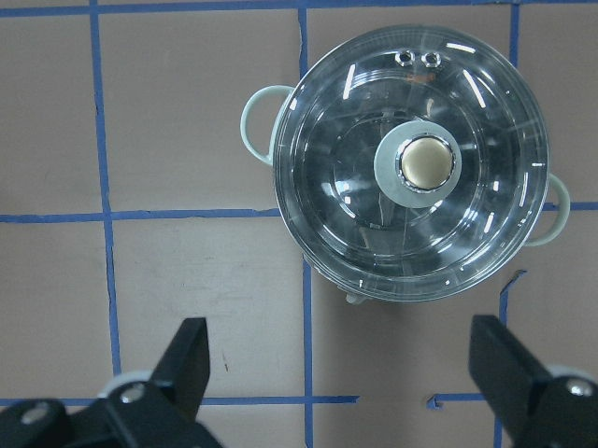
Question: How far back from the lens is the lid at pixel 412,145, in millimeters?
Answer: 320

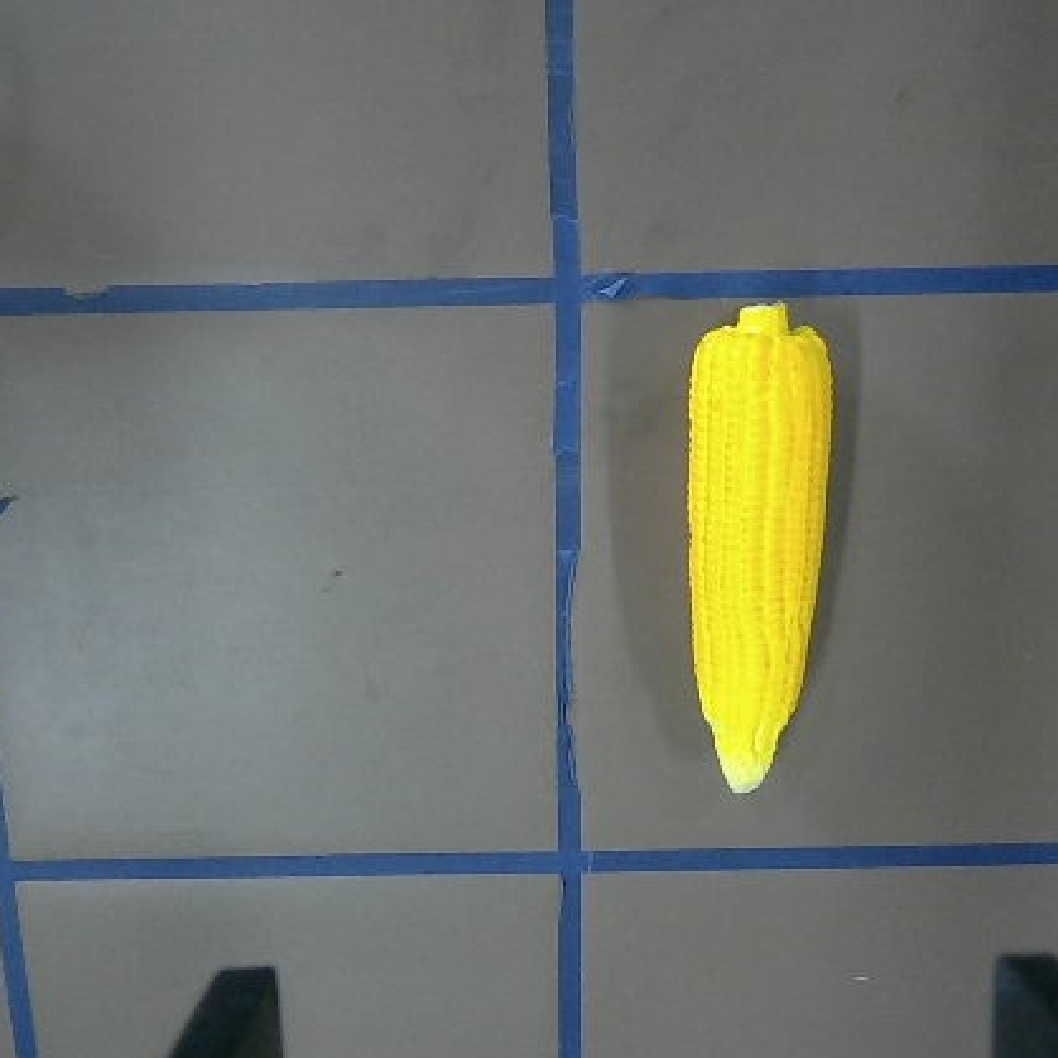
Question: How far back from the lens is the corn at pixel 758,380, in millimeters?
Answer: 405

